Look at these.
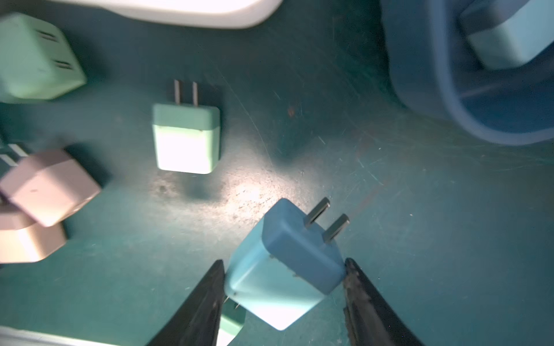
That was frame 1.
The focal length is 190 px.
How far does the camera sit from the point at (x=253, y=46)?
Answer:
14.9 cm
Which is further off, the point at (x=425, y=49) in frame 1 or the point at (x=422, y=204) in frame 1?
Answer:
The point at (x=422, y=204) in frame 1
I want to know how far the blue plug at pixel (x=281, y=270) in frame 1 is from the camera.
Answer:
8.1 cm
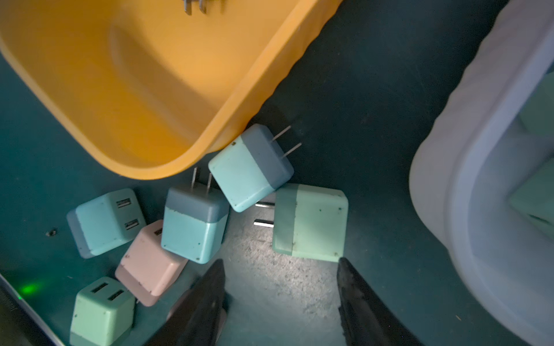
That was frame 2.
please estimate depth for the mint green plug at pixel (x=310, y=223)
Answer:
12.1 cm
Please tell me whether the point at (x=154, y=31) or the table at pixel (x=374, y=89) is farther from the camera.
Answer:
The point at (x=154, y=31)
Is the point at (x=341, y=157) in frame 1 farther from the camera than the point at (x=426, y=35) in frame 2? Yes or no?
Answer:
Yes
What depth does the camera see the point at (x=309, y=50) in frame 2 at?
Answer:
13.8 cm
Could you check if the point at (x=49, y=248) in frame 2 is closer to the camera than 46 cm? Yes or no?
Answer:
Yes
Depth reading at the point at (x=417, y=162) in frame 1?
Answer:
17.2 cm
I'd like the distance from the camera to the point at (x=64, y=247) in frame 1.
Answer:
19.1 cm
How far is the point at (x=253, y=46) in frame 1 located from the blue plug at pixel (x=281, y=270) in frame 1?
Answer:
14.4 cm
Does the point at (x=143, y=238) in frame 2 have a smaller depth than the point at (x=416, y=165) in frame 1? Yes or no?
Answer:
Yes
